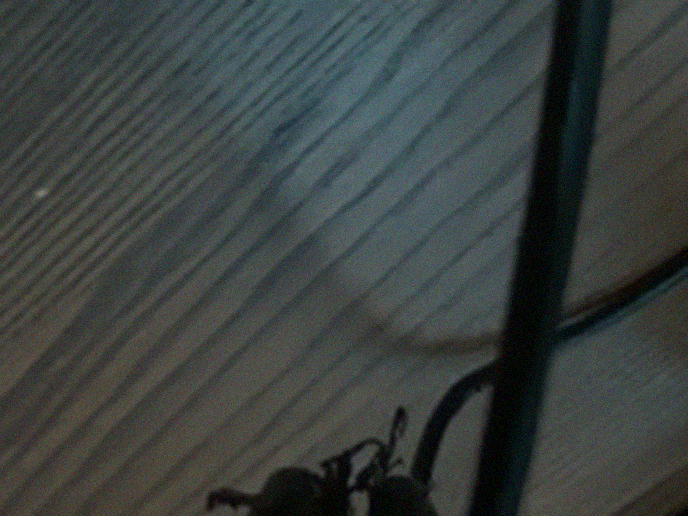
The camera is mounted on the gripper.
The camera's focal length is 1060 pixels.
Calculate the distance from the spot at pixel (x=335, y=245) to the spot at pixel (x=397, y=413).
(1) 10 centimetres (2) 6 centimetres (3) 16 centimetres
(2)
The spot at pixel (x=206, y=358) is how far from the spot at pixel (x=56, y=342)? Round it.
3 centimetres
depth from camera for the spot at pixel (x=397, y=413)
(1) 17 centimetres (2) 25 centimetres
(2)
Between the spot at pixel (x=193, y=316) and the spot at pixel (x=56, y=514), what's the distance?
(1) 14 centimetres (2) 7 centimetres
(2)
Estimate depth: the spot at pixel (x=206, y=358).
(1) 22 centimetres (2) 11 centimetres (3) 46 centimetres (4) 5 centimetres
(1)
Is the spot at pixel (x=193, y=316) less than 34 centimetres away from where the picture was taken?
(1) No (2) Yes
(2)
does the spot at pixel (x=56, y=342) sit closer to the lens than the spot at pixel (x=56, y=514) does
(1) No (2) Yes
(2)
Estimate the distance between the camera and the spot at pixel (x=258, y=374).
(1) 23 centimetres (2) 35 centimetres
(1)
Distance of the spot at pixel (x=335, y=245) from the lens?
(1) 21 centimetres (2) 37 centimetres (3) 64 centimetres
(1)
